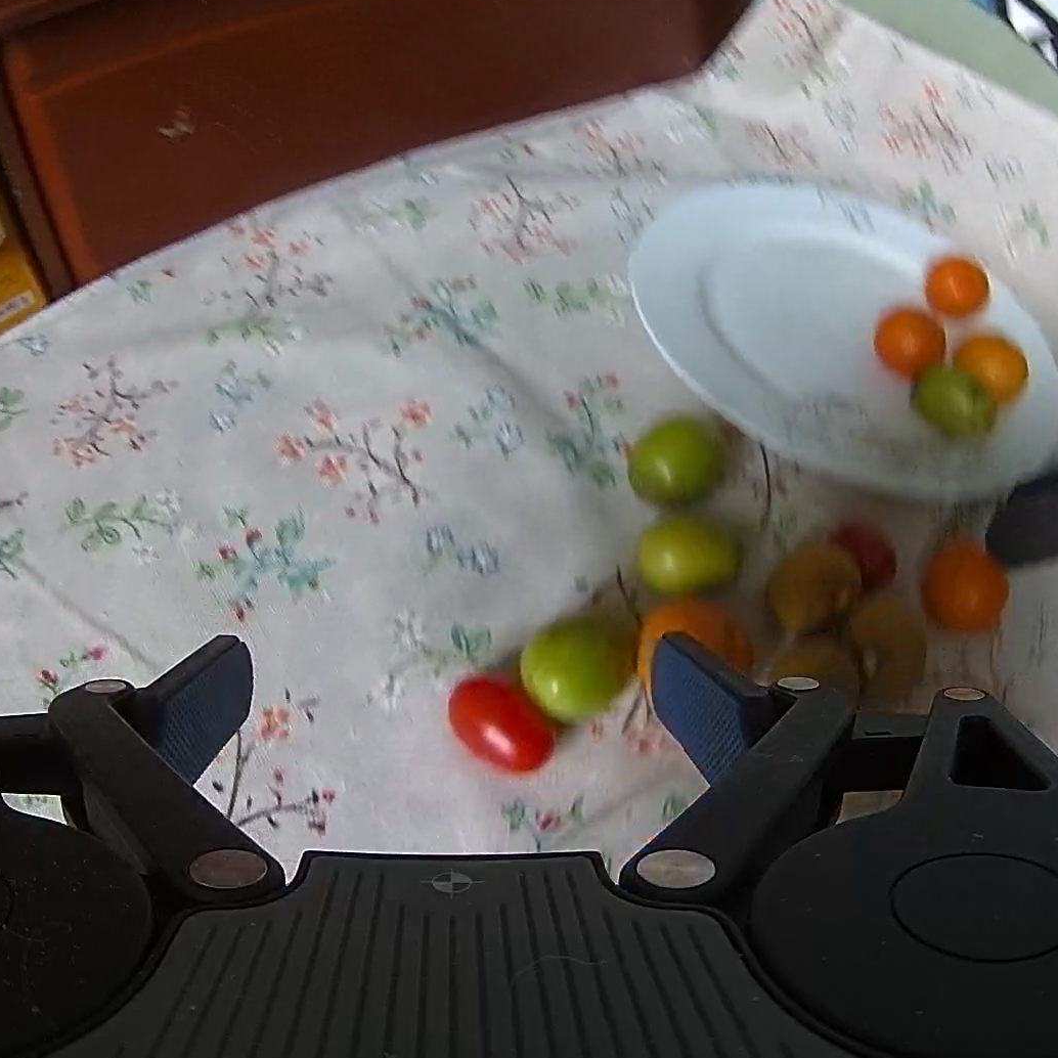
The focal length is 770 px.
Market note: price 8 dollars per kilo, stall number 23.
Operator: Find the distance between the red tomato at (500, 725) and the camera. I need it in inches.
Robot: About 7.2in
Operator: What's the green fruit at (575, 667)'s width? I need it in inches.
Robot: About 1.1in
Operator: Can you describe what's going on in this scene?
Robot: A black gripper with two jaws is held over a table covered with a floral cloth. Small round fruits or tomatoes in red, green, orange and brown are scattered on the cloth, and a few more sit on a pale plate. A reddish-brown piece of furniture stands behind the table.
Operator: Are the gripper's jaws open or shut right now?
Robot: Open
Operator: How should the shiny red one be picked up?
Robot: Gently, without squeezing hard
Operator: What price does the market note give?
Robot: 8 dollars per kilo
